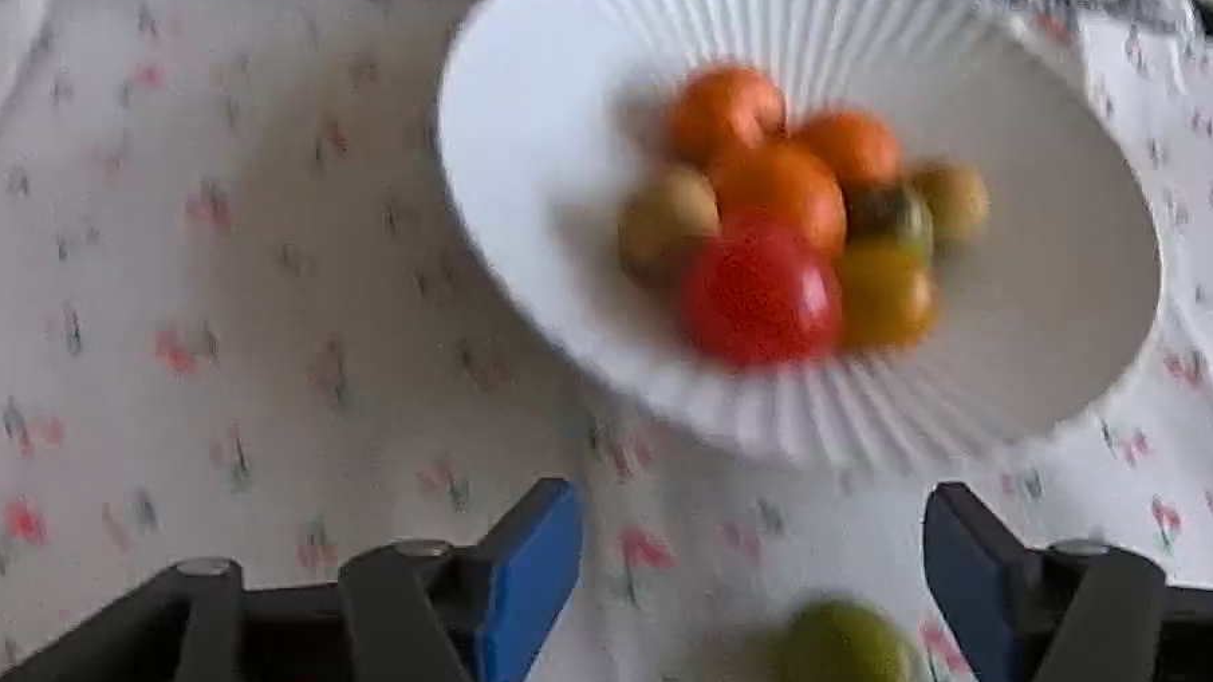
Query: From the camera's view, compared with the red tomato seen at (763, 300), is the white ribbed plate seen at (568, 64) right or left?
Result: Left.
Query: Should the cherry-print cloth seen at (70, 294) be moved right or left so that it lands in the horizontal middle of the photo?
Result: Right.
Query: Is the red tomato seen at (763, 300) thinner than 20 mm in width? True or false?
Result: False.
Query: From the white ribbed plate seen at (568, 64), which vertical direction in the image leads to the cherry-print cloth seen at (70, 294)? Say up or down.
Result: Down.
Query: Which is it in the photo: is the red tomato seen at (763, 300) up or down from the white ribbed plate seen at (568, 64)?
Result: Down.
